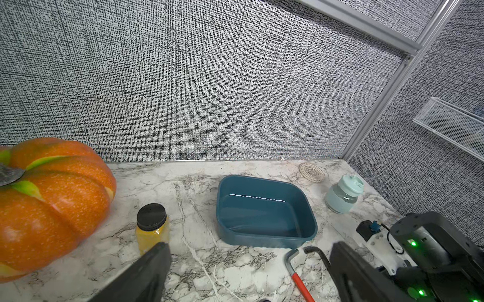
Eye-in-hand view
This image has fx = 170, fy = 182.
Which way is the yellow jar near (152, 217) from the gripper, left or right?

left

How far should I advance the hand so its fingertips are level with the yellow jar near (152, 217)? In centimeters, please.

13.9 centimeters

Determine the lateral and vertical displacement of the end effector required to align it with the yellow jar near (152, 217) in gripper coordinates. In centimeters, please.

15.4 centimeters to the left; 12.2 centimeters down

